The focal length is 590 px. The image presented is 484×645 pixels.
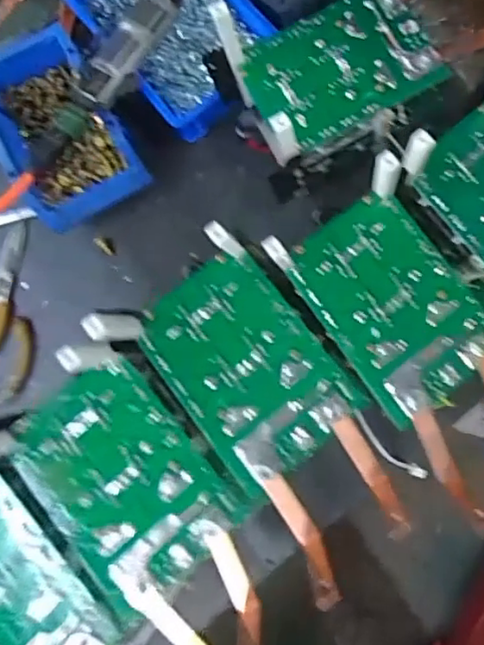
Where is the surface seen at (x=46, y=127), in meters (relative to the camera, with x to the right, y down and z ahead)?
(-0.205, -0.212, 0.639)

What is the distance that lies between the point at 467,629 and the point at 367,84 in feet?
3.578

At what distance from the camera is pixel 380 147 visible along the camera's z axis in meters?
0.565

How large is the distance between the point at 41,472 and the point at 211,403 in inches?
5.39

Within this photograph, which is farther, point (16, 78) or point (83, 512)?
point (16, 78)

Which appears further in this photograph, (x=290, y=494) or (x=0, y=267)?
(x=0, y=267)

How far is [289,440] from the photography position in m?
0.482

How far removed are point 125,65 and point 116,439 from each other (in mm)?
332

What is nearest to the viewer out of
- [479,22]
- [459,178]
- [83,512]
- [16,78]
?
[459,178]

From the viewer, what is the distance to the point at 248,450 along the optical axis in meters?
0.482

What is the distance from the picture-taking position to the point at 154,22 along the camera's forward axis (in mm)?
543

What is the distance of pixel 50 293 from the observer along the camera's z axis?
0.650m

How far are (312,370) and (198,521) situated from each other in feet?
0.448

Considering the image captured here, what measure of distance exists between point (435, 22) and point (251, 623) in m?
1.159

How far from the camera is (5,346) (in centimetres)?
65.2

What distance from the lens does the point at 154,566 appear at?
0.494 meters

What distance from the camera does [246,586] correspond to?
0.499 meters

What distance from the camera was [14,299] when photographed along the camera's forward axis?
657mm

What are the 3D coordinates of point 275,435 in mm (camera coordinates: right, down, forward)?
(30, 83, 480)

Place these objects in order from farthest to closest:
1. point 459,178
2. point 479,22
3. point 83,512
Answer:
point 479,22 > point 83,512 > point 459,178

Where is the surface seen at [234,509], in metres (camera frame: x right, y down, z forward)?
(-0.001, 0.137, 0.491)

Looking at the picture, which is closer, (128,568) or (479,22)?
(128,568)

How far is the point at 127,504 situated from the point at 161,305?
15.0 centimetres
